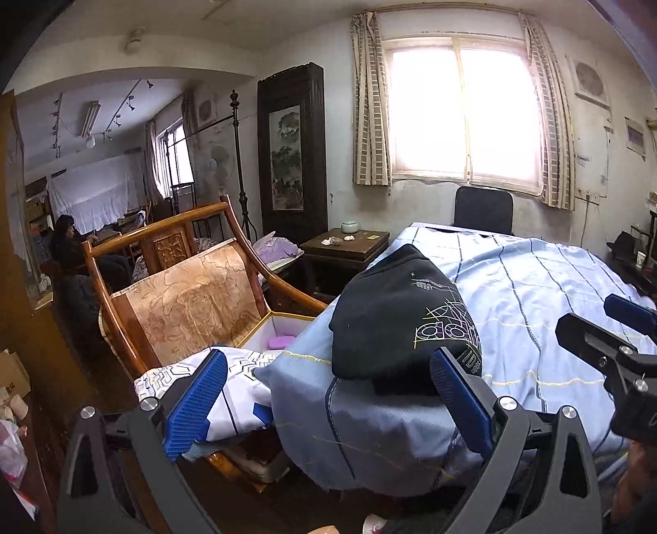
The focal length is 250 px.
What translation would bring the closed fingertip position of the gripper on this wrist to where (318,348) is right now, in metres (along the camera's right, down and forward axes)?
(-0.016, 0.068, 0.230)

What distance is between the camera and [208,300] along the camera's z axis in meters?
0.72

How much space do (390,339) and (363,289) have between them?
121 millimetres

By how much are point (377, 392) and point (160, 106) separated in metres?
4.45

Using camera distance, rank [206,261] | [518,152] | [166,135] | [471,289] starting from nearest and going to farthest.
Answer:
[471,289] → [206,261] → [518,152] → [166,135]

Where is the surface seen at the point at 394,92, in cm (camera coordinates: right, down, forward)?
(46.9, -134.8, 142.3)

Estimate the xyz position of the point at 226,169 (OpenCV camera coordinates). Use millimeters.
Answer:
(-1057, -1109, 2256)

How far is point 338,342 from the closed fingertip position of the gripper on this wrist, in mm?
176

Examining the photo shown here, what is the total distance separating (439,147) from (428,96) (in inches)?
15.53

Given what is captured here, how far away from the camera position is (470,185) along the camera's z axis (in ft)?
4.75

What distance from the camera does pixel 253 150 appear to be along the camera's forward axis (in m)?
2.11

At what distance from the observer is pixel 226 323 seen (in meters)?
0.78

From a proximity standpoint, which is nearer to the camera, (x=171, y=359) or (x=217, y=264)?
(x=171, y=359)

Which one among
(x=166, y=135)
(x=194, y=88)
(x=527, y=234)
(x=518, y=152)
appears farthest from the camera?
(x=166, y=135)

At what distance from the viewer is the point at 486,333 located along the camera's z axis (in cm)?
36.1

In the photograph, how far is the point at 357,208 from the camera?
1.95 meters

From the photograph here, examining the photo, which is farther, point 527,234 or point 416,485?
point 527,234

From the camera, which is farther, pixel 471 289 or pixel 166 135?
pixel 166 135

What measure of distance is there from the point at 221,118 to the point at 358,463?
3074mm

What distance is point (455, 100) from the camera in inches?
49.05

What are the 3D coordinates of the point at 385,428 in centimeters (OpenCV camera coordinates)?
(6.6, 17.8, 25.6)

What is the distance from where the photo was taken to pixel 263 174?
2060mm

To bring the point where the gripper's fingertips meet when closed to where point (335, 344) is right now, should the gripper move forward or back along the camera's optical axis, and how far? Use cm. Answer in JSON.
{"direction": "forward", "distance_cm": 17.1}

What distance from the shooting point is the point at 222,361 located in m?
0.10

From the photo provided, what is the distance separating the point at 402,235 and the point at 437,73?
4.622 ft

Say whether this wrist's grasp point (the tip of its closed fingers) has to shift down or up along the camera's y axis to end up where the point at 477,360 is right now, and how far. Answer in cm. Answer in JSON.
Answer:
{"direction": "down", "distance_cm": 5.8}

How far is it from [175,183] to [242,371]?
359.1 cm
